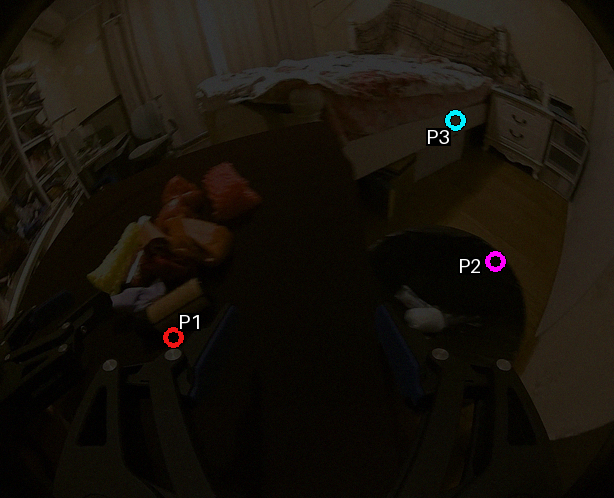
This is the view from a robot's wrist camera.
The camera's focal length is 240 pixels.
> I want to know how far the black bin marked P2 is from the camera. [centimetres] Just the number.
28.1
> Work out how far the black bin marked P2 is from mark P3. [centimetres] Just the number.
117.5
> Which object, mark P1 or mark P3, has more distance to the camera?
mark P3
